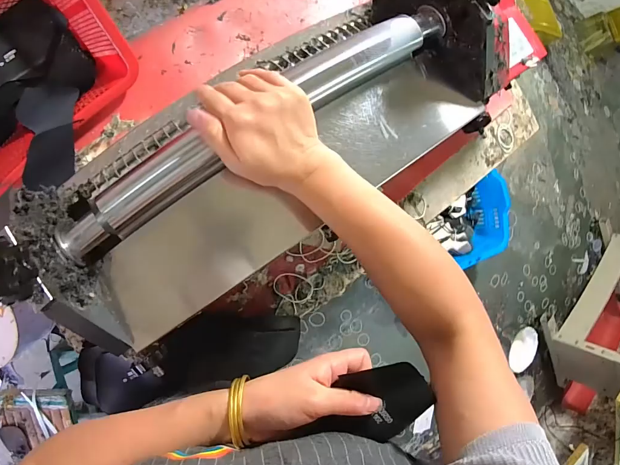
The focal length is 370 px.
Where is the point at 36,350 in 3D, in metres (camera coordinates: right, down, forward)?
(-0.995, 0.421, 1.046)

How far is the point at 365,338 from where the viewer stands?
54.49 inches

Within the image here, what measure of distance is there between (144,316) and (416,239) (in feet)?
1.39

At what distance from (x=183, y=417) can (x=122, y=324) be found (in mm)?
131

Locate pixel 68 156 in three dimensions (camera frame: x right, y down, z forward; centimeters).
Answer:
(-33.7, -11.9, 44.4)

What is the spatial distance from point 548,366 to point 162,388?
2.22 meters

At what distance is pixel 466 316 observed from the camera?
282 millimetres

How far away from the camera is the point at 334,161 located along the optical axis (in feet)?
1.04

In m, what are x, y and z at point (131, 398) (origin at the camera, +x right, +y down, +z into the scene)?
(-0.260, 0.248, 0.469)

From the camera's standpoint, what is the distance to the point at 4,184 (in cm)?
39.2

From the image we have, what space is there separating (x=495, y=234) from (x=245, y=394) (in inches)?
52.38

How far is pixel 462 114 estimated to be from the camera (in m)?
0.42

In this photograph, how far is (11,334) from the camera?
76.3cm

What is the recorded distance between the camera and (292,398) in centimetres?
24.2

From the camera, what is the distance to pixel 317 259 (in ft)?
1.88

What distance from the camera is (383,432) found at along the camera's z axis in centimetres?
27.7
